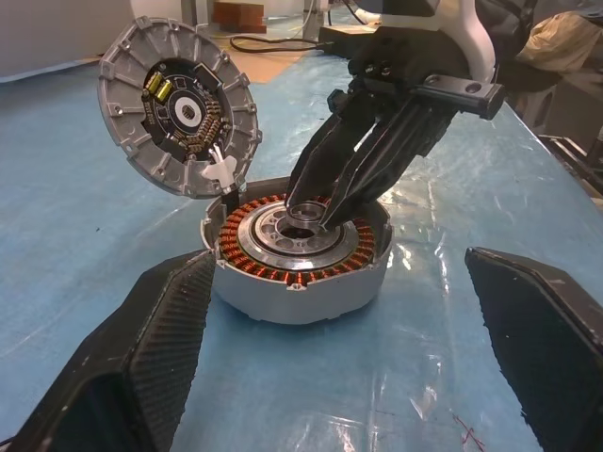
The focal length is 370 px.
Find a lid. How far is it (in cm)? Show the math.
Location: (179, 108)
Opposite edges: (115, 42), (243, 175)
Size in the image = √((243 - 115)² + (175 - 42)²) = 185 px
Physical size ≈ 8.6 cm
Depth = focal length · physical size / size in the image = 370 · 8.6 / 185 = 17.2 cm
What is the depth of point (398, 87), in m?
0.166
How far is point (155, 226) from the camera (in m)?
0.231
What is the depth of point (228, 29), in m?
0.888
